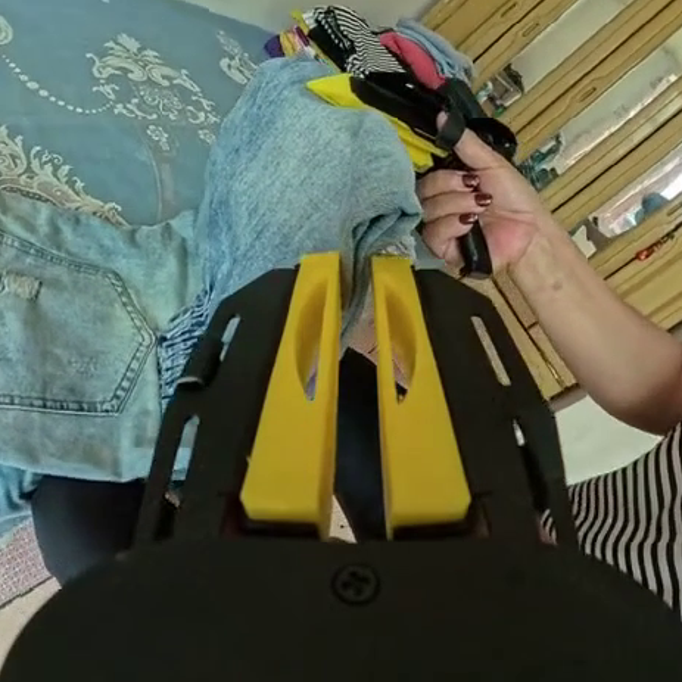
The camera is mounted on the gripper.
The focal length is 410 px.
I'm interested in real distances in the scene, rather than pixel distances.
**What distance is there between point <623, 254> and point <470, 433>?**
6.3 feet

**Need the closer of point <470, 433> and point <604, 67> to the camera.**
point <470, 433>

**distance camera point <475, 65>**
5.0 feet

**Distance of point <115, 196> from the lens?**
1.7 feet

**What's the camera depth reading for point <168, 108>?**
2.2 feet

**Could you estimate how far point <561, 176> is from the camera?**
5.1 feet

